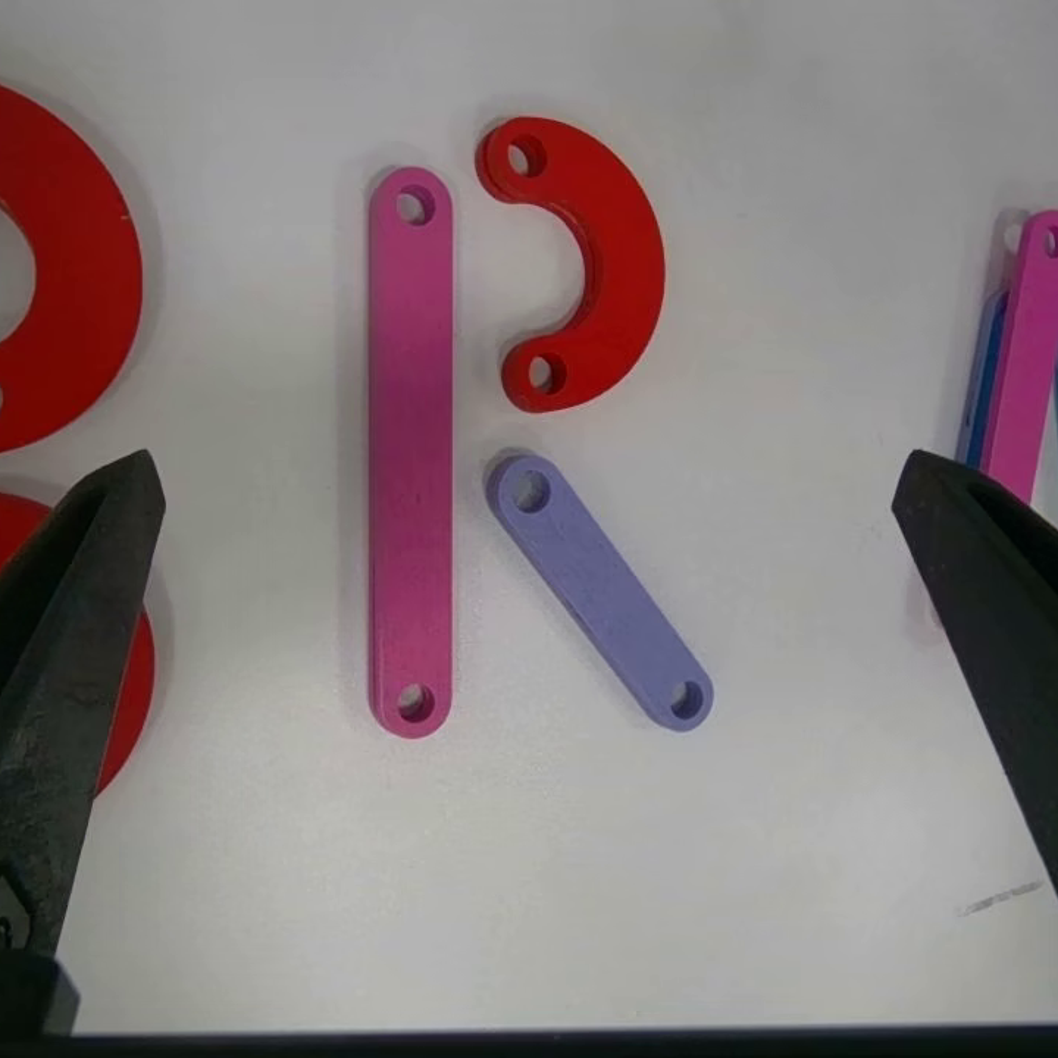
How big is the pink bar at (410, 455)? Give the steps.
True size ≈ 12.9 cm
Edge pixels: (410, 168), (410, 736)
Size in the image = 736 - 168 = 568 px
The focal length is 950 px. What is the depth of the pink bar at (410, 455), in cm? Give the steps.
Distance = focal length * true size / size in the image = 950 * 12.9 / 568 = 21.6 cm
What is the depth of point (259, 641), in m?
0.21
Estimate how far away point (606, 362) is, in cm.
23.2
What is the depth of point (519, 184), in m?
0.22
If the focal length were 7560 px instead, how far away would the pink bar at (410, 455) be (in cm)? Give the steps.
Distance = focal length * true size / size in the image = 7560 * 12.9 / 568 = 171.7 cm
